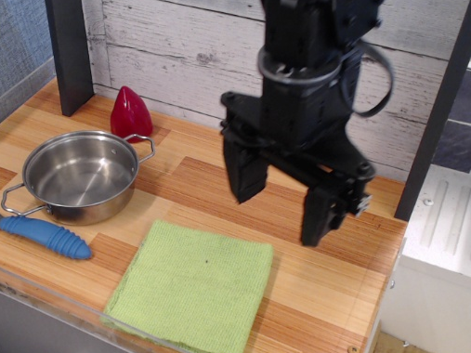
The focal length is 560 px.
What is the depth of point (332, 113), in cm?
29.7
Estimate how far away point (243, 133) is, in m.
0.331
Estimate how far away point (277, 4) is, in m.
0.253
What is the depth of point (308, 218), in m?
0.311
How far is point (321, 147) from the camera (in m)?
0.294
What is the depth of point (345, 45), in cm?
25.6
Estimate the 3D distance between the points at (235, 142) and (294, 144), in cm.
4.5
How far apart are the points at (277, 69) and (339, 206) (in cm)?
8.3
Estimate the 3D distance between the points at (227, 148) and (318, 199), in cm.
6.8
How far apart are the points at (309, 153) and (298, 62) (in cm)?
5.0
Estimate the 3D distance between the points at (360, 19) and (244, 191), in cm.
13.3
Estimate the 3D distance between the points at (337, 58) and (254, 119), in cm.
6.0
